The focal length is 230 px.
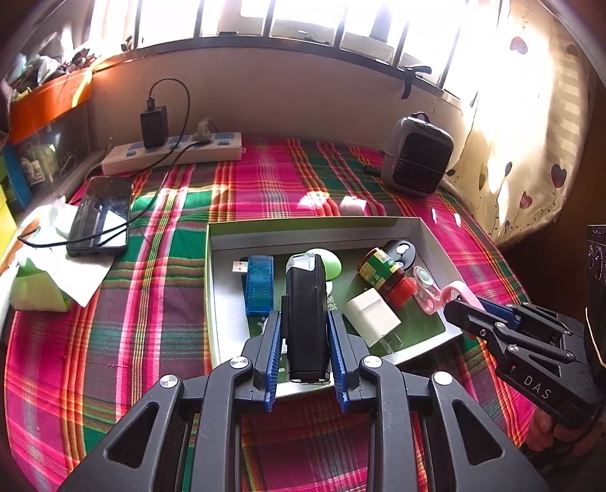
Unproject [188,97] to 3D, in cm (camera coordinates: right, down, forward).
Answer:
(-21.5, -30.1, 32.5)

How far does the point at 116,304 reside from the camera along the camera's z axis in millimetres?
157

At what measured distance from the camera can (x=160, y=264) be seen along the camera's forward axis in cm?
19.1

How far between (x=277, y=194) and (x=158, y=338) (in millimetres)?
223

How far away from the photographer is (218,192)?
0.28 m

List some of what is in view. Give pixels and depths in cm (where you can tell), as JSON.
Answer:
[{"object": "open green box", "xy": [314, 229], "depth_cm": 22.9}, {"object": "phone", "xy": [102, 212]}, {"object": "black charger", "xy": [154, 127], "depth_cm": 27.9}, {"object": "blue USB stick", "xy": [260, 286], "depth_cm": 18.1}]

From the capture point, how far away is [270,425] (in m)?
0.13

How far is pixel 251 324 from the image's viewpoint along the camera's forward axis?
17.5 cm

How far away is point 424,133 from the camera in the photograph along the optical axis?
296 mm

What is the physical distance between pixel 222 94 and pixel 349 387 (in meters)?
0.50

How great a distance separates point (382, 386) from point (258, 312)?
0.12 meters

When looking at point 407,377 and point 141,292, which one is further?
point 141,292

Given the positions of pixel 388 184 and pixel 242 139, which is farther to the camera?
pixel 242 139

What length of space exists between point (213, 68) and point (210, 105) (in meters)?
0.08

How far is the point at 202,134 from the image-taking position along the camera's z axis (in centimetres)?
33.0

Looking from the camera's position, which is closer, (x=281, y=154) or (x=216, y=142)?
(x=216, y=142)

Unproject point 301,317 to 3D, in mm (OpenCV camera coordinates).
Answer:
(0, 29, 109)

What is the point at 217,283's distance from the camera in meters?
0.19
